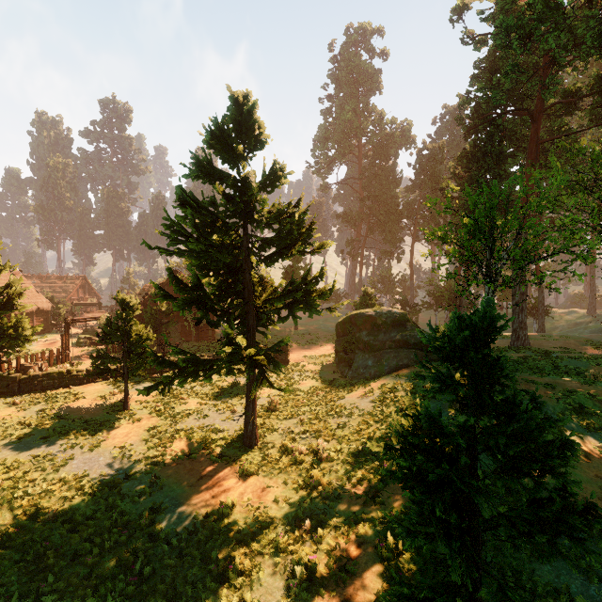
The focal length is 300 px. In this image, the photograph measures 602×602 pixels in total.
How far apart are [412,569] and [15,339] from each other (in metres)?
18.5

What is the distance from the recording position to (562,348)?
25375 millimetres

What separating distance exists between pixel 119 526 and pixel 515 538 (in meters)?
10.6

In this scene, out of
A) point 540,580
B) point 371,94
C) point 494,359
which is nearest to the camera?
point 494,359

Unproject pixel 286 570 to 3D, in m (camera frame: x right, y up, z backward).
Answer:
(-0.36, -6.71, -7.50)

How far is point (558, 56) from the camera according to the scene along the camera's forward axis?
20.7m

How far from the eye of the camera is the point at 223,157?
12.1 meters

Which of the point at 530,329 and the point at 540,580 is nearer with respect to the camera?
the point at 540,580

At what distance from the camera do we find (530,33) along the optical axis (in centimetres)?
2155

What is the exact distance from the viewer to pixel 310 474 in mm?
11188

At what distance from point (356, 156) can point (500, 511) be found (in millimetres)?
64899

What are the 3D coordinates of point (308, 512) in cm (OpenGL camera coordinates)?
(22, -669, -954)

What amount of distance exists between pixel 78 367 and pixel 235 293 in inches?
718

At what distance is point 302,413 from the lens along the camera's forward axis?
15812 mm

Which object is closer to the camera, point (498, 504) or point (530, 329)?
point (498, 504)

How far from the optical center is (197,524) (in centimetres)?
955

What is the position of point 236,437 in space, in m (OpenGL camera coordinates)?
(-2.95, -6.27, -13.79)

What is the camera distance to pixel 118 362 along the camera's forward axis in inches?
604

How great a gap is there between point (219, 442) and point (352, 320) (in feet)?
41.5

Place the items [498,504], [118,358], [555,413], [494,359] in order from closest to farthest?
[494,359] < [498,504] < [555,413] < [118,358]

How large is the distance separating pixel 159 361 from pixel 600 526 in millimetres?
12065

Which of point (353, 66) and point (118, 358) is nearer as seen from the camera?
point (118, 358)

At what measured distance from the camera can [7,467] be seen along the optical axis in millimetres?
11289
